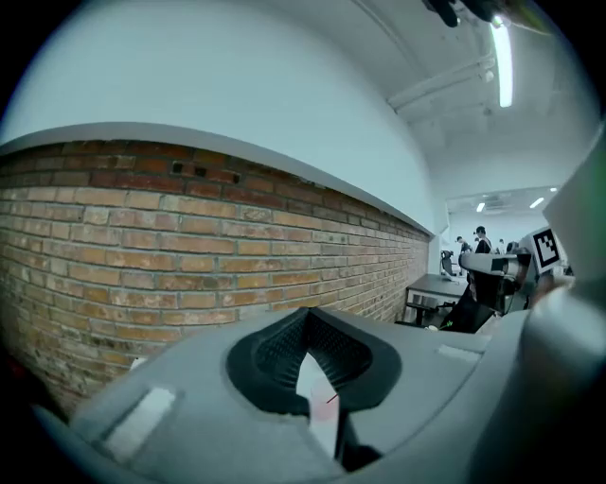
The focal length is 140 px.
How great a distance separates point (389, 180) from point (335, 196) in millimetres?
443

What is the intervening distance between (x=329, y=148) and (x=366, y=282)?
0.792m

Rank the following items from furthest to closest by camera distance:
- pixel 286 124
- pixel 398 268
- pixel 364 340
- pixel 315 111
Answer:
1. pixel 398 268
2. pixel 315 111
3. pixel 286 124
4. pixel 364 340

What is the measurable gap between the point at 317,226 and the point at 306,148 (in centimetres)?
32.4

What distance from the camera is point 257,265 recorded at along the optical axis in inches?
18.94

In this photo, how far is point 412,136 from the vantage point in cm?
156.1

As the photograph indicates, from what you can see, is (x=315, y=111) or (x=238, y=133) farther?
(x=315, y=111)

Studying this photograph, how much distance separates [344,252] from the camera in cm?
73.7

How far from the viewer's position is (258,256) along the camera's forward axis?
48.5cm

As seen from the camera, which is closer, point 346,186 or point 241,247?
point 241,247

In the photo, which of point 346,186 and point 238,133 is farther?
point 346,186

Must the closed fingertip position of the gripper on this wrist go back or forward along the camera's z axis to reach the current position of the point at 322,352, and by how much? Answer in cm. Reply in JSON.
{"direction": "back", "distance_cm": 2.3}

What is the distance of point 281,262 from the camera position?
0.534m

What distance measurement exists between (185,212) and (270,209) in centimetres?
28.4

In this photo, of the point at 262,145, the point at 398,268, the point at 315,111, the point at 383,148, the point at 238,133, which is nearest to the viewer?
the point at 238,133

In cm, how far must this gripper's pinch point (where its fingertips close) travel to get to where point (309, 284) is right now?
51.3

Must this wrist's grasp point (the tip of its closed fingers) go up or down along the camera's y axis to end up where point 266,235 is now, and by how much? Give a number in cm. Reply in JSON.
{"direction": "up", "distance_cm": 7.0}

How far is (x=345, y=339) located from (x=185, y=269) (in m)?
0.474

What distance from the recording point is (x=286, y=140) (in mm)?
396

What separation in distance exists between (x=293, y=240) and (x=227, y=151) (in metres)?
0.388

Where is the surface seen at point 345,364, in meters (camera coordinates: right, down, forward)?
(0.024, 0.074, 0.067)

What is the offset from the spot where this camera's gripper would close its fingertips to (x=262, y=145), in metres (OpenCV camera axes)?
(-0.126, -0.324, 0.243)

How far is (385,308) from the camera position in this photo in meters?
1.053

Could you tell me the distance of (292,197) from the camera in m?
0.567

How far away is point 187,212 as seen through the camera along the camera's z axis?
1.178ft

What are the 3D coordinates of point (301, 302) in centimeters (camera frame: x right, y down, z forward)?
(-1.3, 26.3, 57.9)

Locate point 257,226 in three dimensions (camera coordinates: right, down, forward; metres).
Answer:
(-0.166, -0.049, 0.485)
